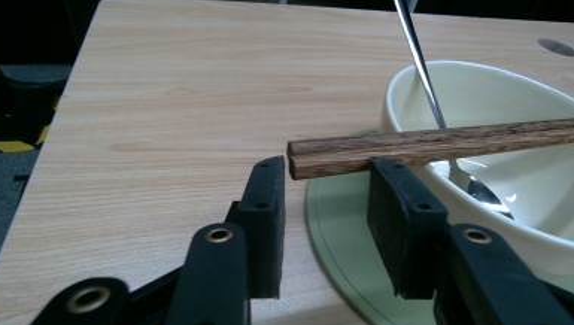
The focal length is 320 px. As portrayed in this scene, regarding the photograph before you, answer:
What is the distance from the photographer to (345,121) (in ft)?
0.799

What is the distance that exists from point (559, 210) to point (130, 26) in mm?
346

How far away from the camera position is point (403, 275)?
0.247ft

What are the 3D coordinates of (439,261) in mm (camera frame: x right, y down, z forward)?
(34, 22, 71)

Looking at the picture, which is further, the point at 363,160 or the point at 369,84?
the point at 369,84

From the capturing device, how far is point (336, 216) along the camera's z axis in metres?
0.175

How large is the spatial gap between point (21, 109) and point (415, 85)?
121.2 centimetres

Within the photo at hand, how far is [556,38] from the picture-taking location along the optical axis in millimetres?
446

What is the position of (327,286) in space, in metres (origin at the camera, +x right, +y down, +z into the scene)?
(0.019, 0.059, 0.151)

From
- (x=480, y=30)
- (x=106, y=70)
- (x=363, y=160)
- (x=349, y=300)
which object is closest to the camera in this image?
(x=363, y=160)

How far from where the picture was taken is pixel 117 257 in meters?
0.148

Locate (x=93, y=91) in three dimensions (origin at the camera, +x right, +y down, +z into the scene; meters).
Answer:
(-0.133, -0.049, 0.226)

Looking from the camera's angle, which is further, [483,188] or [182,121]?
[182,121]

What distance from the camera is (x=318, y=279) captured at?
0.502ft

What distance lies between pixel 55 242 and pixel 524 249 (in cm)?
19.1

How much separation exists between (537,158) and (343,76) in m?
0.161

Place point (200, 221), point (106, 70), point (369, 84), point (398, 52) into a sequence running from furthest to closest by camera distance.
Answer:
point (398, 52), point (369, 84), point (106, 70), point (200, 221)

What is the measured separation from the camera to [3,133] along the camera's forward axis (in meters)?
0.981

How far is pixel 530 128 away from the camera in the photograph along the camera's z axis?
141 mm

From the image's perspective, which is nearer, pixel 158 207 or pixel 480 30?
pixel 158 207

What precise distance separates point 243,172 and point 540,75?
0.359 meters

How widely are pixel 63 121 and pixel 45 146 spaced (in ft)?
0.073

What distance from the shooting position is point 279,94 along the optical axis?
25.5 cm
